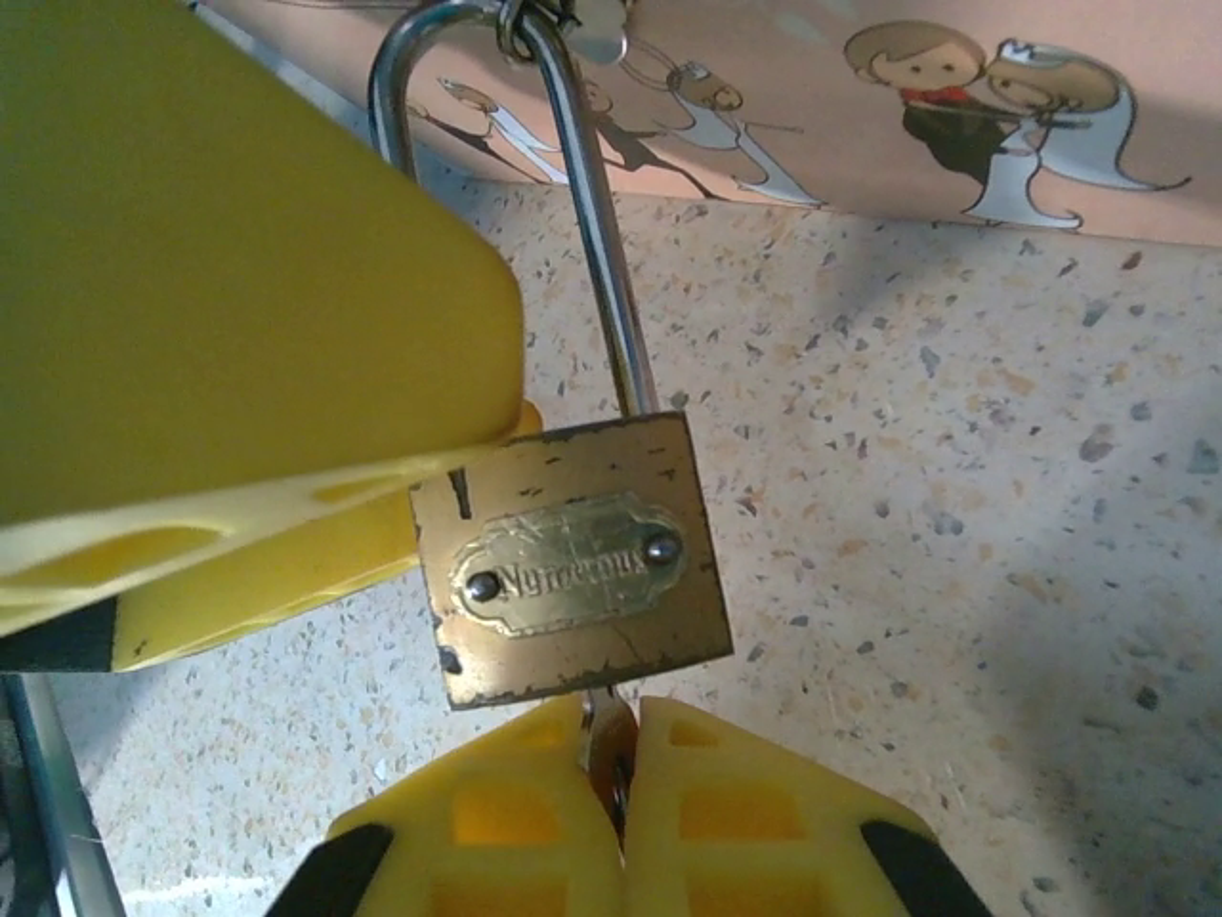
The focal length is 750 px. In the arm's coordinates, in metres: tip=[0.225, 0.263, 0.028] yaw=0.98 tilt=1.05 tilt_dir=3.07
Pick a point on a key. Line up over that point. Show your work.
Key: pixel (608, 719)
Spot straight below the gripper: (624, 743)
Error right in the picture: about 0.006 m (as if seen from straight overhead; perspective puts the point's pixel left of the landing spot)
Error up in the picture: about 0.003 m
Picture right, in the arm's axes = (cos(yaw), sin(yaw)) = (cos(0.98), sin(0.98)) = (0.557, 0.830)
Picture up, in the arm's axes = (-sin(yaw), cos(yaw)) = (-0.830, 0.557)
Move = error right * picture right + error up * picture up = 0.006 * (0.557, 0.830) + 0.003 * (-0.830, 0.557) = (0.001, 0.007) m
Target = tip + move = (0.225, 0.263) + (0.001, 0.007) = (0.226, 0.270) m
Distance to move = sqrt(0.001^2 + 0.007^2) = 0.007 m
Lined up to begin with (within 0.02 m)? 0.007 < 0.02, so yes
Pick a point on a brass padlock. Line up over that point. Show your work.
Brass padlock: pixel (575, 564)
Spot straight below the gripper: (624, 743)
Error right in the picture: about 0.014 m (as if seen from straight overhead; perspective puts the point's pixel left of the landing spot)
Error up in the picture: about 0.015 m
Picture right, in the arm's axes = (cos(yaw), sin(yaw)) = (cos(0.98), sin(0.98)) = (0.557, 0.830)
Picture up, in the arm's axes = (-sin(yaw), cos(yaw)) = (-0.830, 0.557)
Move = error right * picture right + error up * picture up = 0.014 * (0.557, 0.830) + 0.015 * (-0.830, 0.557) = (-0.005, 0.020) m
Target = tip + move = (0.225, 0.263) + (-0.005, 0.020) = (0.220, 0.283) m
Distance to move = sqrt((-0.005)^2 + 0.020^2) = 0.021 m
Lined up to begin with (within 0.02 m)? 0.021 >= 0.02, so no
